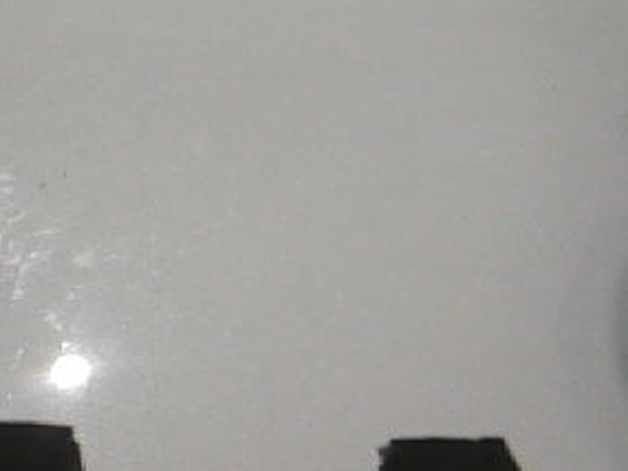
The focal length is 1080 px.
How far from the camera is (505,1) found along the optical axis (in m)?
0.56

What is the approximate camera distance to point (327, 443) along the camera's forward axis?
0.40 meters

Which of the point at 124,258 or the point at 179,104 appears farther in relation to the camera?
the point at 179,104

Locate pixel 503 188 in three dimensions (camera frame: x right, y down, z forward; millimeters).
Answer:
(84, -21, 486)

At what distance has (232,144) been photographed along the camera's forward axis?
0.48 meters

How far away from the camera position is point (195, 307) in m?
0.43

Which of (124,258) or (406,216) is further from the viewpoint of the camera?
(406,216)

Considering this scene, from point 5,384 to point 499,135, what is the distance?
249 mm

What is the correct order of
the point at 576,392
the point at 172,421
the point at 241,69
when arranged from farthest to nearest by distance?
1. the point at 241,69
2. the point at 576,392
3. the point at 172,421

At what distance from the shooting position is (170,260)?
17.31 inches

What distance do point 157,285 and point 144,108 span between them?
9.7 centimetres

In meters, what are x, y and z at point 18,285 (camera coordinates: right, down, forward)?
(-0.117, 0.020, 0.423)

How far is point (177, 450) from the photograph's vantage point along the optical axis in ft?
1.28

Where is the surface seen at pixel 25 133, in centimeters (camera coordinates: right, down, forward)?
(-12.7, -4.5, 47.1)

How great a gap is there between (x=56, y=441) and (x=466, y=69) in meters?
0.44

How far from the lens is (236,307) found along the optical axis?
1.413 ft

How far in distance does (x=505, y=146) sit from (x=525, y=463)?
15.8 centimetres

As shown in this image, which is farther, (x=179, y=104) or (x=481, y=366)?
(x=179, y=104)

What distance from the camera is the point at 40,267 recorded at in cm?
43.0

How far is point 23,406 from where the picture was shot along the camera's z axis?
39.2 centimetres

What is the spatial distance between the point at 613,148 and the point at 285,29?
0.17m

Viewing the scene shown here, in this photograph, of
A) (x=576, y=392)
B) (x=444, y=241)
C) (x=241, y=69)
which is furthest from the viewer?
(x=241, y=69)

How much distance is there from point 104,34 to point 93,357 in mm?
180
